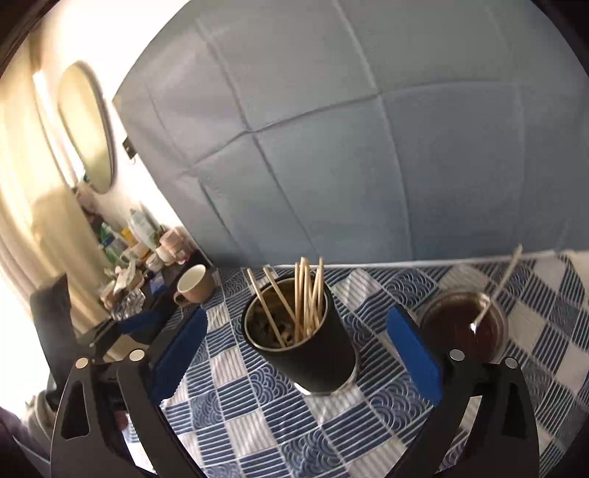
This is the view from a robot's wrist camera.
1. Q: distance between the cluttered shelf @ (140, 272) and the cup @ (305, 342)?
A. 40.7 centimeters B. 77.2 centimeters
B
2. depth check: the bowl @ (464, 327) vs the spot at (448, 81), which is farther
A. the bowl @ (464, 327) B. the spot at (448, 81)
A
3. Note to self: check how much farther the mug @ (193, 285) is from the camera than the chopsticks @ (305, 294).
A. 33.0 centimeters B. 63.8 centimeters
A
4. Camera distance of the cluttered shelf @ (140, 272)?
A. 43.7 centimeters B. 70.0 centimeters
B
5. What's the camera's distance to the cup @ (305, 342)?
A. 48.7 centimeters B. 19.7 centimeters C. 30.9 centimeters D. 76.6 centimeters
B
